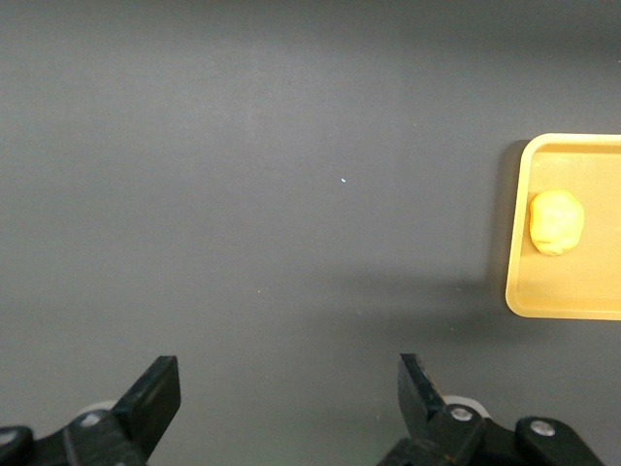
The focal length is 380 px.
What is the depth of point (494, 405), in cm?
59.6
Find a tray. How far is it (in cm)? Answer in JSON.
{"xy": [582, 292], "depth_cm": 55.5}
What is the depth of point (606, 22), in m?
0.503
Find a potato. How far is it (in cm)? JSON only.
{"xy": [555, 223], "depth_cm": 50.1}
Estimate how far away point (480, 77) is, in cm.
52.0
